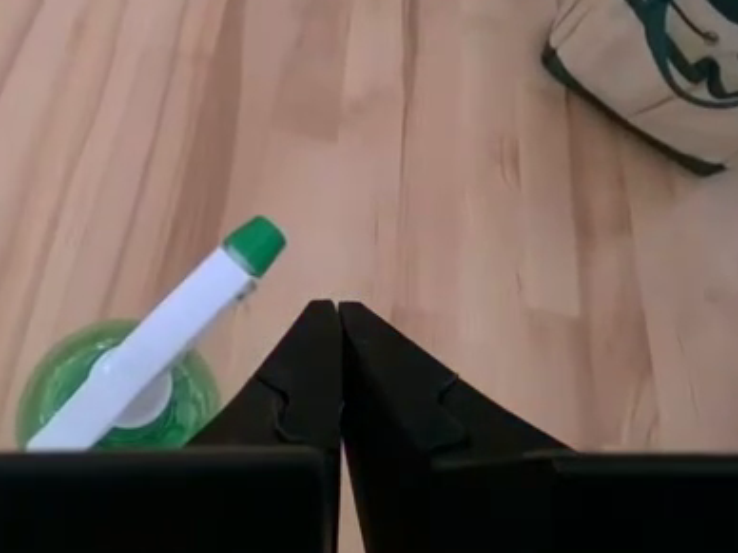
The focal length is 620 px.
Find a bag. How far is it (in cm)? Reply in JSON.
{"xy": [719, 33], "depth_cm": 38.0}
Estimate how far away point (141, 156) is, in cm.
37.1
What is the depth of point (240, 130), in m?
0.398
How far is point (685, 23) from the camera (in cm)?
38.4
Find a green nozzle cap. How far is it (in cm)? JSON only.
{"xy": [253, 244], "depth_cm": 18.1}
